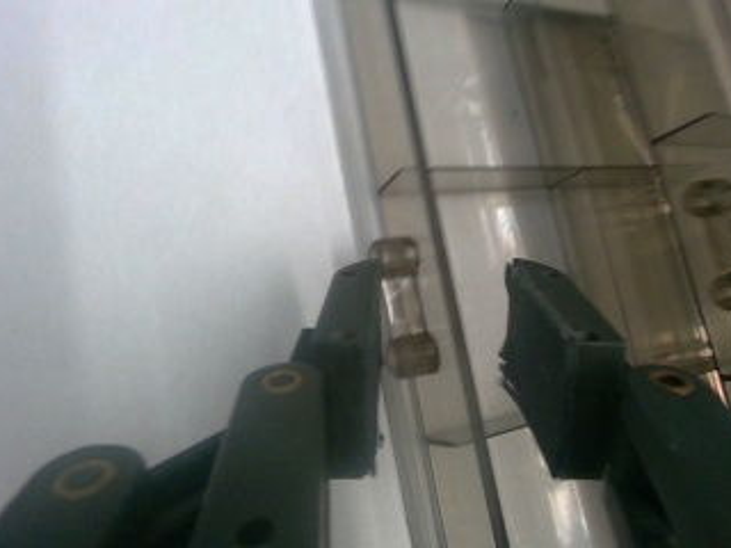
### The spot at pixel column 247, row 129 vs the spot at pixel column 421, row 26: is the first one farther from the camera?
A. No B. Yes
A.

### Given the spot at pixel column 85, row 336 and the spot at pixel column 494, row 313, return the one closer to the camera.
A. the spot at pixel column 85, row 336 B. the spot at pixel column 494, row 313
A.

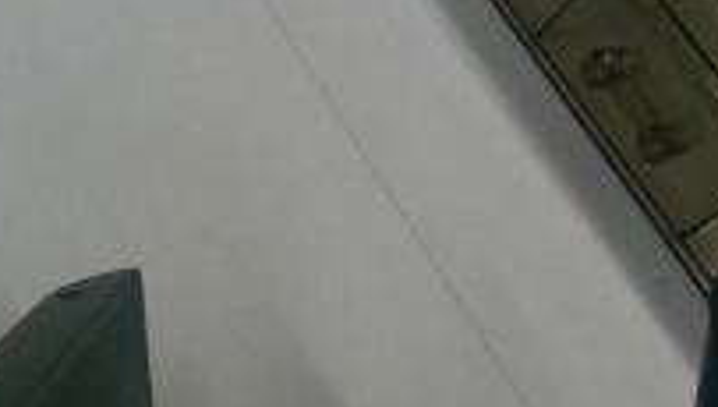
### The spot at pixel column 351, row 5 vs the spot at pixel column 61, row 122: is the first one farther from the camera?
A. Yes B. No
A.

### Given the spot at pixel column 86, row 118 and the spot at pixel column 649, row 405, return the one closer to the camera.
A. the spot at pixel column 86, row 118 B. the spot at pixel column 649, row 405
A.

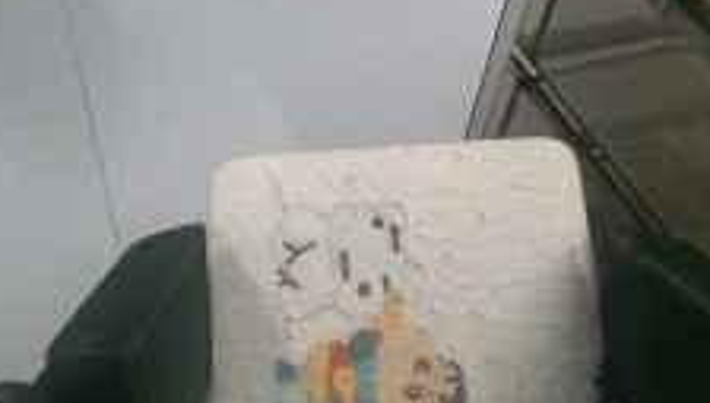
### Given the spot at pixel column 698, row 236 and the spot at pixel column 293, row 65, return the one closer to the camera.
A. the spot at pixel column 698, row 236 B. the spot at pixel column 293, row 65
A.

